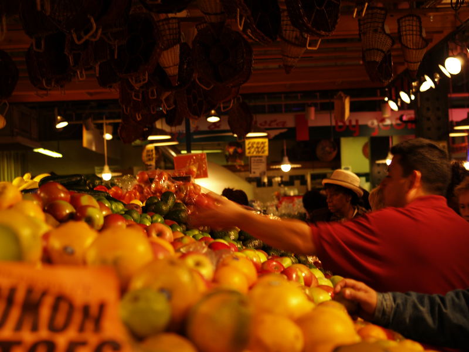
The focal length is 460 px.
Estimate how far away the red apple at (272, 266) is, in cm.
205.7
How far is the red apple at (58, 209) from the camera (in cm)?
170.3
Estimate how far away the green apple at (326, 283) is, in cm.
231.6
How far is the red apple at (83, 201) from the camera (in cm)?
196.1
